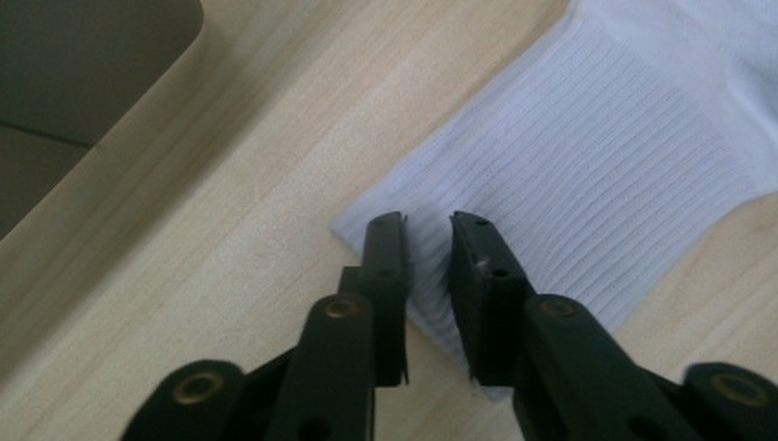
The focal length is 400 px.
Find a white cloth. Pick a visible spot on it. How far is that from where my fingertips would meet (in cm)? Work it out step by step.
Where the fingertips would meet: pixel (423, 247), depth: about 11.4 cm
White cloth: pixel (608, 146), depth: about 12.7 cm
Forward = object depth - fingertip depth = 12.7 - 11.4 = 1.3 cm
Right of the fingertips: about 6.1 cm
Down from the fingertips: about -3.1 cm
Straight-line distance = sqrt(forward^2 + right^2 + down^2) = sqrt(1.3^2 + 6.1^2 + (-3.1)^2) = 7.0 cm
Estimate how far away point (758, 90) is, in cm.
13.0
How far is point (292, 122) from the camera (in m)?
0.124
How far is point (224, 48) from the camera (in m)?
0.125
